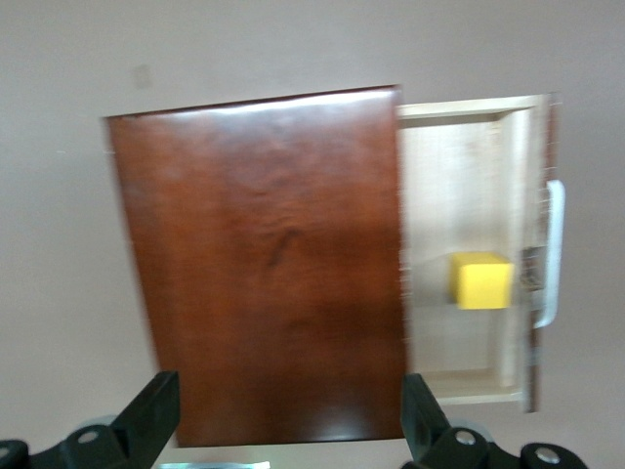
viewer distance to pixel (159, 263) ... 35.6 cm
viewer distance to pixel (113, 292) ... 59.7 cm
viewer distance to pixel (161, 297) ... 36.4 cm
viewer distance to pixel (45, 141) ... 54.6 cm
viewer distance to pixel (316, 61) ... 49.9 cm
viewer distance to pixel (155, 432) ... 12.9 cm
